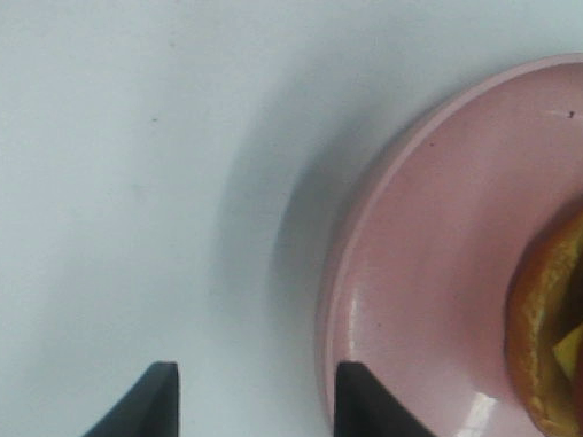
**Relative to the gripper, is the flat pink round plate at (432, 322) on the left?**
nope

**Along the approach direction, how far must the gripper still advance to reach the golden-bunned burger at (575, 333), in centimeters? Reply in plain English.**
About 7.7 centimetres, forward only.

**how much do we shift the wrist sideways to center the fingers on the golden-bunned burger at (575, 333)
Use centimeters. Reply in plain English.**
11.3 centimetres right to line up with the golden-bunned burger at (575, 333).

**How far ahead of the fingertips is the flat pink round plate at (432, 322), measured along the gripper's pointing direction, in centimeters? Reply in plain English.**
Looks like 10.6 centimetres.

